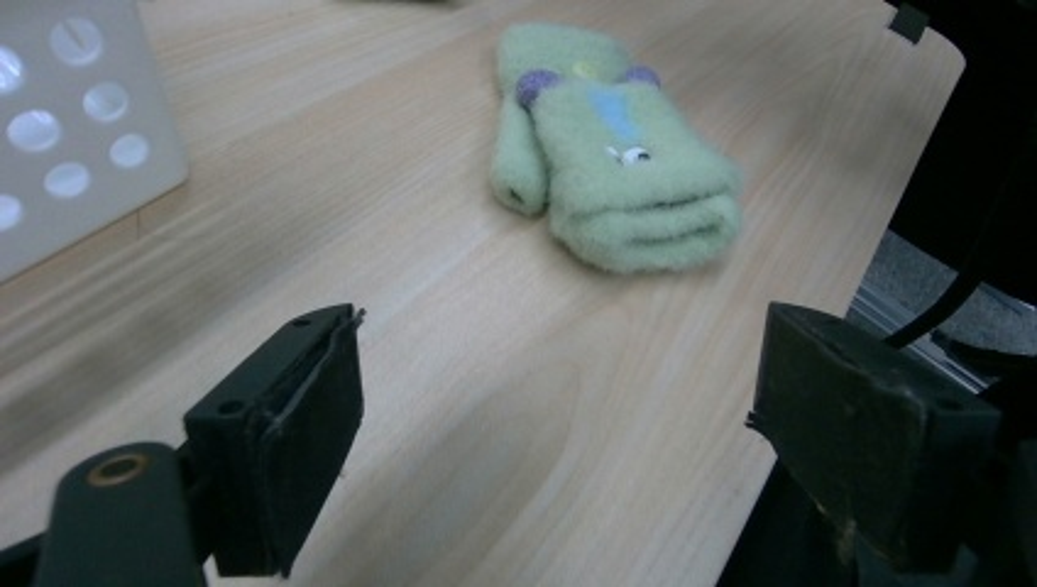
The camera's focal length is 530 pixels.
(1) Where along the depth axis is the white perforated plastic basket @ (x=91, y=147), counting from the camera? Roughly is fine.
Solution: I'd estimate 124 millimeters.
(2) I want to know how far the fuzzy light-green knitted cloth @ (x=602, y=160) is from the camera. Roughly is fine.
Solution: It's 171 millimeters away.
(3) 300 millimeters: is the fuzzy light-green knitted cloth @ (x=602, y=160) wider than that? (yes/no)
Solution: no
